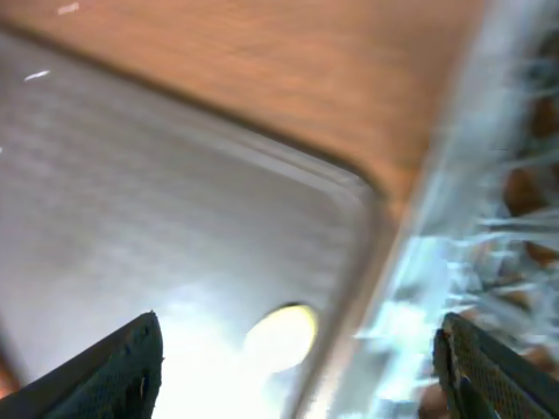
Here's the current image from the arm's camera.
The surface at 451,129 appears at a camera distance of 0.249 m.
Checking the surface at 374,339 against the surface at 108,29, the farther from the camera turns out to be the surface at 108,29.
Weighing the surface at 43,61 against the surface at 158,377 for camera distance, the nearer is the surface at 158,377.
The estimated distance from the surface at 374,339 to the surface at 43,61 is 0.334 m.
